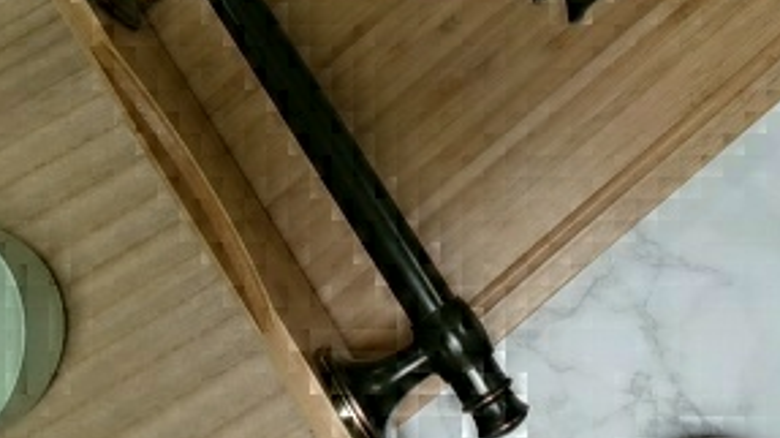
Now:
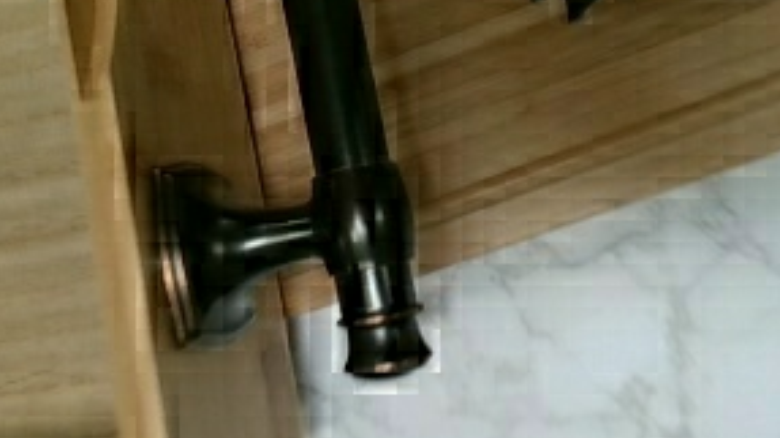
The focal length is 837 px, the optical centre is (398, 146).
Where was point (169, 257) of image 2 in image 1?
[351, 406]
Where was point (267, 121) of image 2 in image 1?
[331, 293]
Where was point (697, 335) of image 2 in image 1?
[663, 329]
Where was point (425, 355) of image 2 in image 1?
[526, 409]
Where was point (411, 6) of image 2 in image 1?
[399, 182]
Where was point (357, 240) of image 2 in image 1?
[455, 352]
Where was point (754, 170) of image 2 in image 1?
[655, 210]
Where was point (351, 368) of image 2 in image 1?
[485, 435]
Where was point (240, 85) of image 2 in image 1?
[304, 278]
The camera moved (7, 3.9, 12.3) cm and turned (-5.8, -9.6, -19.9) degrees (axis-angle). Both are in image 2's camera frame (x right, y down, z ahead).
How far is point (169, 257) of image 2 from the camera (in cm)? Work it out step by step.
Match in image 1: (351, 406)
Lens distortion: small
Corrected for the turn = (351, 406) rotated by (5.8, 9.6, 19.9) degrees = (419, 310)
Shift in x = 419 - 169 = 250 px
Pixels from centre = 419 - 398 = 21 px
Depth = (focal length * move right - pixels from centre * move ahead) / shift = (837 * 7 - 21 * 12.3) / 250 = (5859 - 258.3) / 250 = 5600.7 / 250 = 22.4 cm
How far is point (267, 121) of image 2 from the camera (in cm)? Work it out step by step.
Match in image 1: (331, 293)
Lens distortion: small
Corrected for the turn = (331, 293) rotated by (5.8, 9.6, 19.9) degrees = (438, 201)
Shift in x = 438 - 267 = 171 px
Pixels from centre = 438 - 398 = 40 px
Depth = (focal length * move right - pixels from centre * move ahead) / shift = (837 * 7 - 40 * 12.3) / 171 = (5859 - 492) / 171 = 5367 / 171 = 31.4 cm
